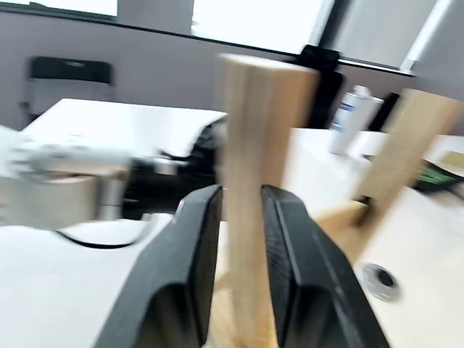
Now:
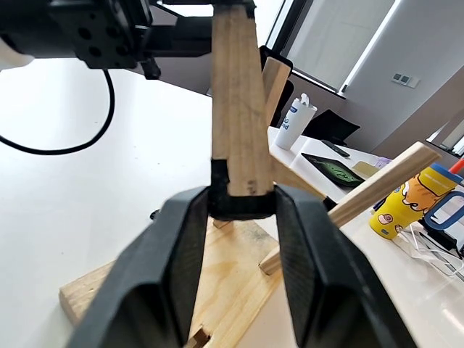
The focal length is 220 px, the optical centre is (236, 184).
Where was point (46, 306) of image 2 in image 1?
out of view
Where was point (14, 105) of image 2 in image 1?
hidden
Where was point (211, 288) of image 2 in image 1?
out of view
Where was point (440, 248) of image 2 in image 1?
out of view
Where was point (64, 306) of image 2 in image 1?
out of view
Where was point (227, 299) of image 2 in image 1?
out of view
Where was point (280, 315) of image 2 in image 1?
out of view
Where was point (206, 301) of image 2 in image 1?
out of view
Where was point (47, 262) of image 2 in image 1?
out of view
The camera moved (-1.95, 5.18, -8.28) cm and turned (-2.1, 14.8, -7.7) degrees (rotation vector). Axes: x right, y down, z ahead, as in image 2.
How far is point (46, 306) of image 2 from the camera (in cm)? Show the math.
Match in image 1: out of view, so can't triangulate
Depth ≈ 17.8 cm
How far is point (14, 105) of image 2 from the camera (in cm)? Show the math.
Match in image 1: hidden, so can't triangulate
Depth ≈ 35.6 cm
